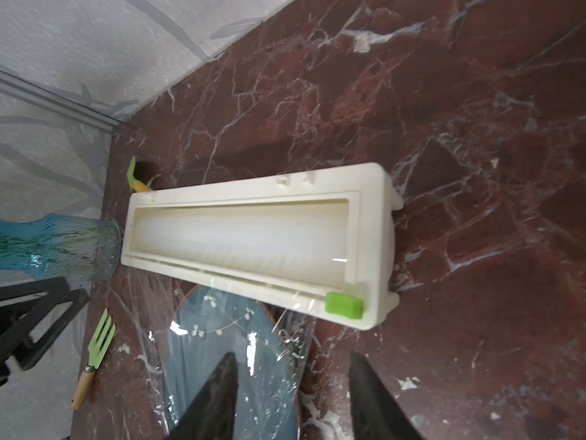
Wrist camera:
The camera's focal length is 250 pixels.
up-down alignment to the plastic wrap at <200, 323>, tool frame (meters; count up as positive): -0.164
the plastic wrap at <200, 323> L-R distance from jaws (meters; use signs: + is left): 0.119
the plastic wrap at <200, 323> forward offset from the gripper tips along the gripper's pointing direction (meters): 0.168
